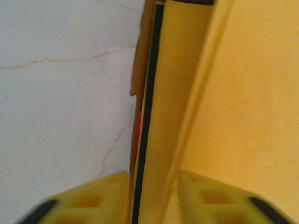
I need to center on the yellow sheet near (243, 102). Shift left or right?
Right
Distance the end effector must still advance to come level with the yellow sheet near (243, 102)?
4.6 cm
